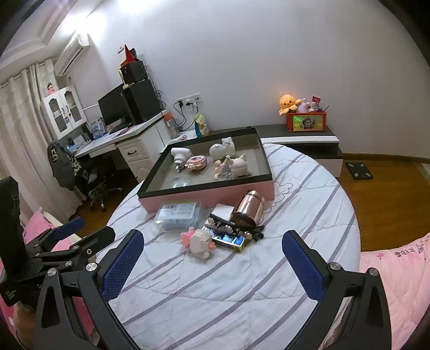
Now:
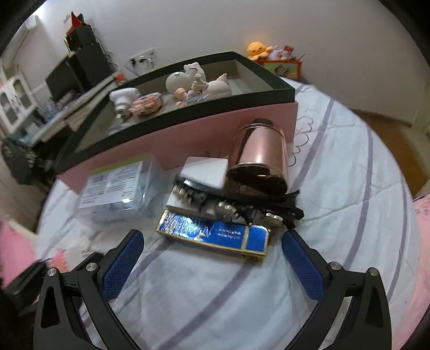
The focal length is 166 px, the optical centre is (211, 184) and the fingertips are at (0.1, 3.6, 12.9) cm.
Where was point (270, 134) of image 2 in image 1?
[254, 199]
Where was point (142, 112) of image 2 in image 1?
[193, 169]
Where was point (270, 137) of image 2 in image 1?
[253, 201]
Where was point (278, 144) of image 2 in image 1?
[256, 205]
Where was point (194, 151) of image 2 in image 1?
[221, 201]
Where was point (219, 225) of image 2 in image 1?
[224, 234]
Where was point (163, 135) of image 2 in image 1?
[206, 192]
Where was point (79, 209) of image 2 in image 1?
[157, 219]
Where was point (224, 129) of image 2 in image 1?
[236, 193]
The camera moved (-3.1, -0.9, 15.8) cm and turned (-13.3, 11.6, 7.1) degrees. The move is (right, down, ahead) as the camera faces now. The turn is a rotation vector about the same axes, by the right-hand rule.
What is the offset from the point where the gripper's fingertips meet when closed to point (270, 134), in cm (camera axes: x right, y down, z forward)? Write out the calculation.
In image 1: (254, 199)
Lens distortion: too large to triangulate
Estimated depth ≈ 11.3 cm
Right of the camera ≈ 4.3 cm
Down from the camera ≈ -3.7 cm
From the fingertips = (right, down, depth) - fingertips = (4.3, -3.7, 11.3) - (0.1, 3.6, 12.9) = (4.2, -7.3, -1.6) cm
Would the fingertips close on that exact spot? no
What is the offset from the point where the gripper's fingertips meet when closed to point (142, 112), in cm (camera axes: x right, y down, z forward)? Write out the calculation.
In image 1: (193, 169)
Lens distortion: too large to triangulate
Estimated depth ≈ 23.3 cm
Right of the camera ≈ -11.1 cm
Down from the camera ≈ -11.6 cm
From the fingertips = (right, down, depth) - fingertips = (-11.1, -11.6, 23.3) - (0.1, 3.6, 12.9) = (-11.2, -15.2, 10.4) cm
Would the fingertips close on that exact spot? no
